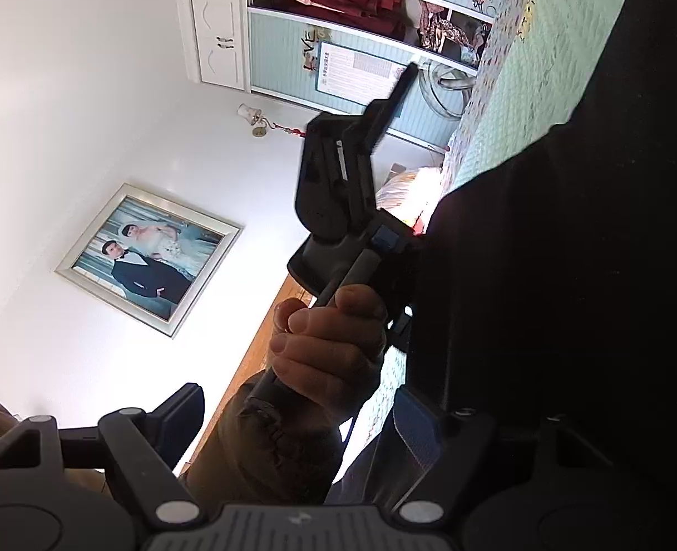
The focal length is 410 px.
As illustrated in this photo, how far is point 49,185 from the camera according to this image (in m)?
1.955

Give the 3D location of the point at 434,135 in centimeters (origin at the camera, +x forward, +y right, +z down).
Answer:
(276.8, 68.7, -98.3)

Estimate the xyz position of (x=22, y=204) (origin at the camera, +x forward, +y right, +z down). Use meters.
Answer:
(1.797, -1.739, -0.419)

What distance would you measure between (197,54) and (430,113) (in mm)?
1829

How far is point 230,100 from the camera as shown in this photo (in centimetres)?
292.5

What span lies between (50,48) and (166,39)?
1.078 m

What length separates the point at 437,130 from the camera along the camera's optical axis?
8.959 ft

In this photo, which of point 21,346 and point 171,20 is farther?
point 171,20

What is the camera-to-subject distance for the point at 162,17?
2.304 m

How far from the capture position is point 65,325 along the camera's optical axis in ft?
6.218

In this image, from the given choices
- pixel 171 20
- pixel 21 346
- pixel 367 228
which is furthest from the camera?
pixel 171 20

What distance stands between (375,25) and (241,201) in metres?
1.414

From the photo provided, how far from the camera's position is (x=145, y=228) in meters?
2.252

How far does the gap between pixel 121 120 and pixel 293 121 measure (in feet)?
3.991

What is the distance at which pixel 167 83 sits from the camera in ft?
8.879

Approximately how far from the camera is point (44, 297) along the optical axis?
193.2 cm

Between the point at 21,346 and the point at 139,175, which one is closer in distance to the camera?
the point at 21,346

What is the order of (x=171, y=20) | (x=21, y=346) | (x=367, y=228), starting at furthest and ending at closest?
1. (x=171, y=20)
2. (x=21, y=346)
3. (x=367, y=228)

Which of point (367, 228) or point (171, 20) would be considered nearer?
point (367, 228)

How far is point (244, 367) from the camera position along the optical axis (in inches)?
70.69

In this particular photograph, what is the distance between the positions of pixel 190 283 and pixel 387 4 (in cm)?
210.7

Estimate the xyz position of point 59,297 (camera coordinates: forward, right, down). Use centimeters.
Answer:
(195.5, -155.8, 10.8)

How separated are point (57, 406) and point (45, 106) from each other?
5.295 ft
